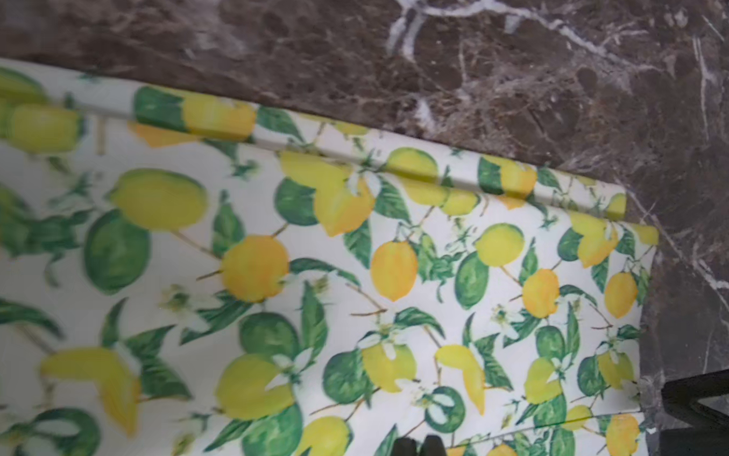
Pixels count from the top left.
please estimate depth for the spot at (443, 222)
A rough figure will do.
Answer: 16cm.
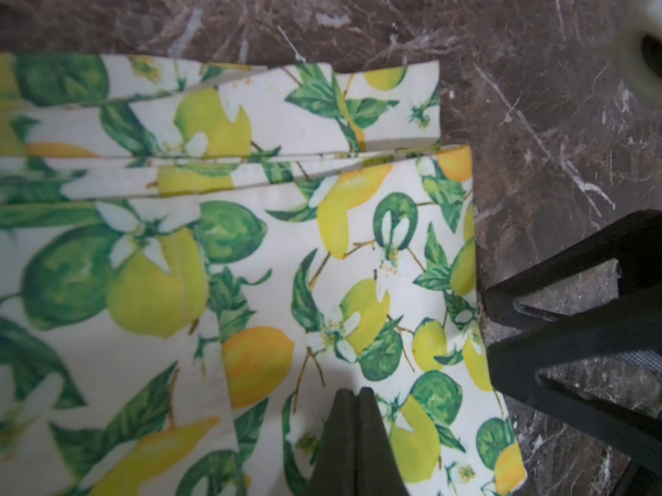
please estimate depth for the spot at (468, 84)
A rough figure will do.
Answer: 15cm.
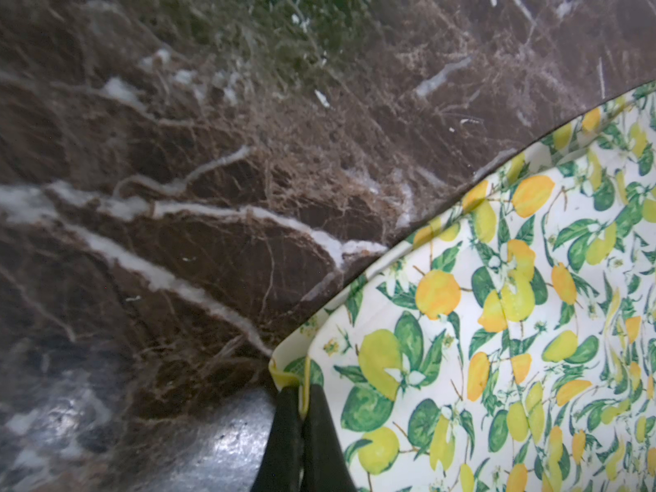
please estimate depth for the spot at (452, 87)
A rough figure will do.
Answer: 14cm.
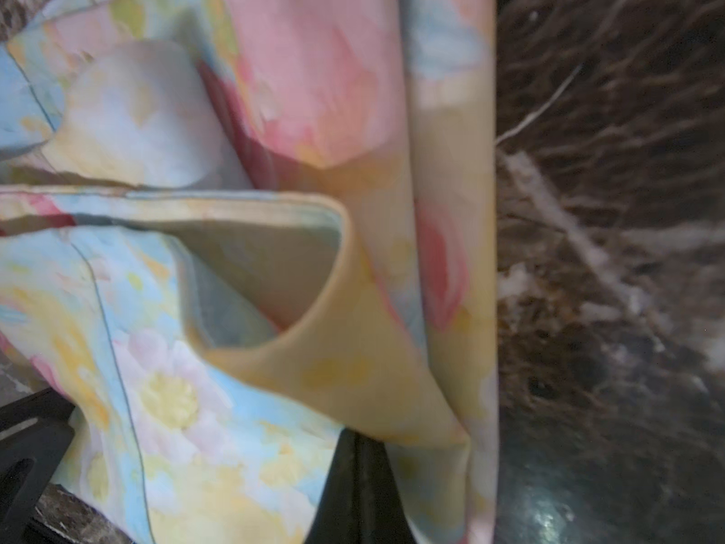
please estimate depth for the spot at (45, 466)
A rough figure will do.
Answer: 15cm.
